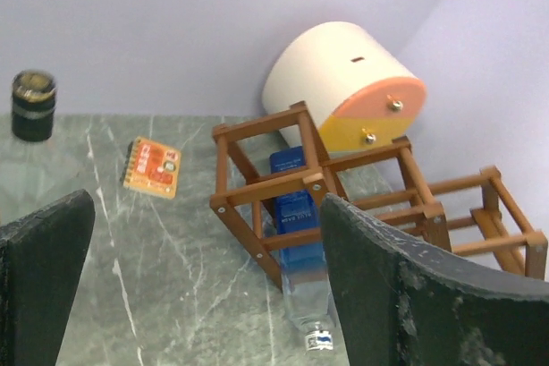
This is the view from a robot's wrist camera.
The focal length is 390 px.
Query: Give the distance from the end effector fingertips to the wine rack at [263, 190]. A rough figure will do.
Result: 0.26 m
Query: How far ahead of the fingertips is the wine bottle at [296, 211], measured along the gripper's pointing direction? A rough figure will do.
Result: 0.20 m
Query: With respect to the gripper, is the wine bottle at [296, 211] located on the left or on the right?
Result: Right
